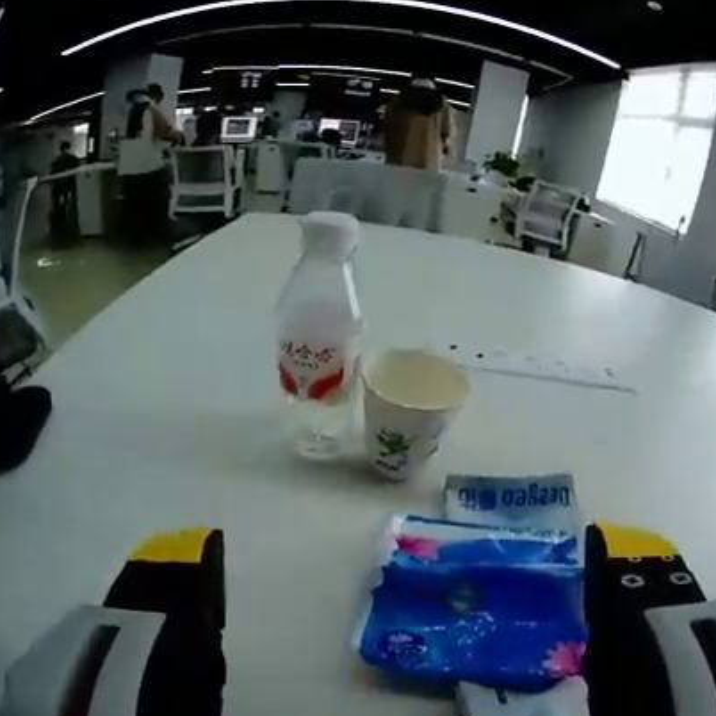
After flipping this image so left swaps with right, is the white power strip on the right or left?
A) right
B) left
B
If the crinkly blue plastic package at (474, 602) is ranked as less distant from the camera than the paper cup, is that ranking correct or wrong?
A) correct
B) wrong
A
Would the camera flash's light be stronger by the time it reached the crinkly blue plastic package than at the paper cup?
A) no
B) yes
B
